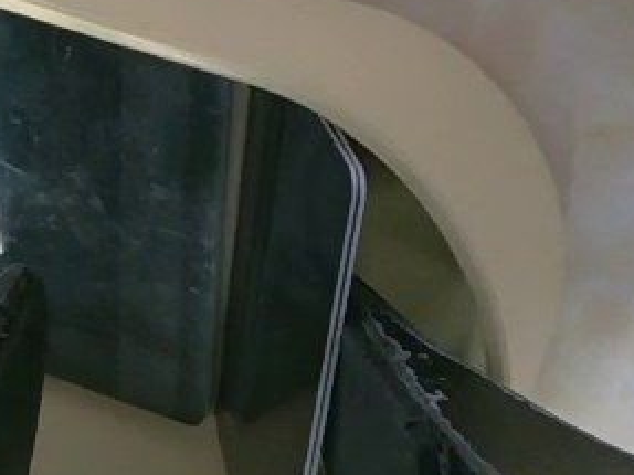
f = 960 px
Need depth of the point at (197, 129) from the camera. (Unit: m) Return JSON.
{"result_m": 0.156}
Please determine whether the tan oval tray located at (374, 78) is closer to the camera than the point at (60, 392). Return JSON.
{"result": true}
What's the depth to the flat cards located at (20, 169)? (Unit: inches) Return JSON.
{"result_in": 6.8}
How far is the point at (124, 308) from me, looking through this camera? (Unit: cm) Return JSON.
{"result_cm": 18.0}
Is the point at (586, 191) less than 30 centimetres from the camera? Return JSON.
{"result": true}
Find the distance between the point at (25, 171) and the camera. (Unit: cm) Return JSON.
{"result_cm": 17.4}
